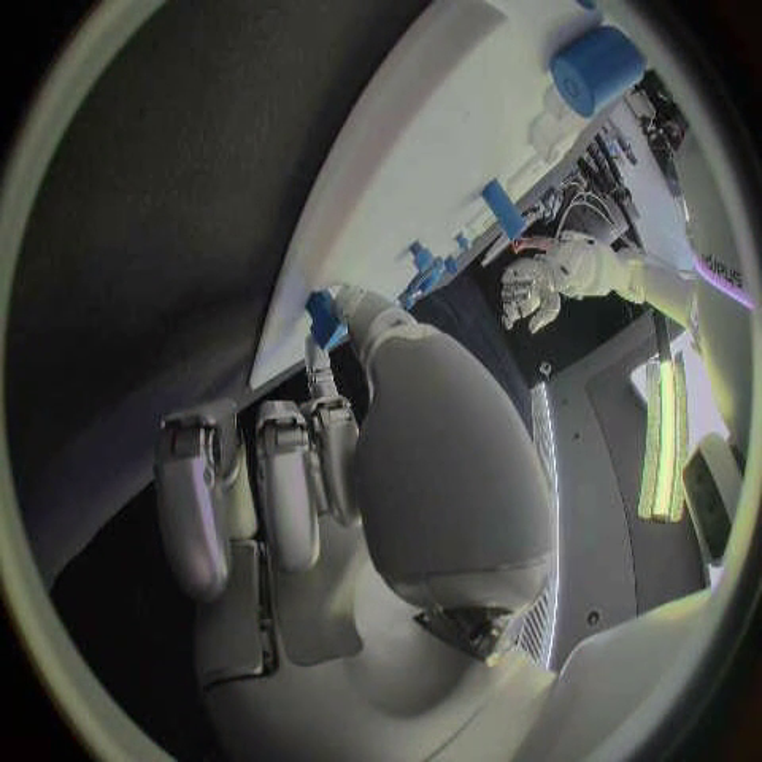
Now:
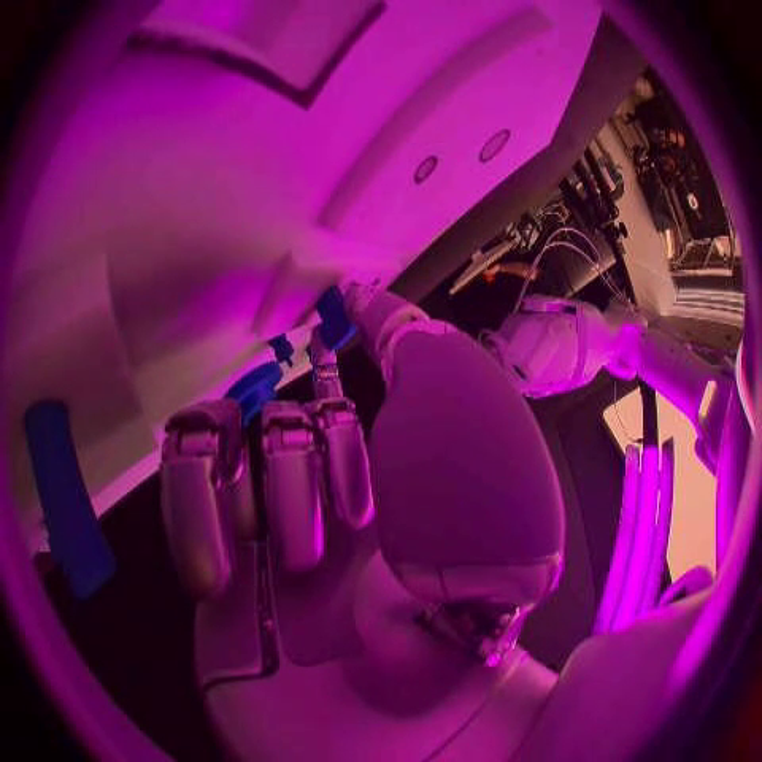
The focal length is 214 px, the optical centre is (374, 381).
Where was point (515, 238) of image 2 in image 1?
[539, 209]
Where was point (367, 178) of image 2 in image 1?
[525, 171]
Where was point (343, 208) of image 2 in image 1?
[516, 179]
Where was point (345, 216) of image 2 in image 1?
[516, 182]
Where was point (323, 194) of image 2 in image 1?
[513, 173]
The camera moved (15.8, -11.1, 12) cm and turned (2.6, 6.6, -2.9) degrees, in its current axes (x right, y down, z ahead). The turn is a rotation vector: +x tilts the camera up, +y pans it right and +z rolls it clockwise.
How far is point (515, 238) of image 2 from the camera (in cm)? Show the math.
In image 1: (539, 209)
Lens distortion: too large to triangulate
Depth ≈ 111.3 cm
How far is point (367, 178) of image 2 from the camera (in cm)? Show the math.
In image 1: (525, 171)
Lens distortion: too large to triangulate
Depth ≈ 6.4 cm
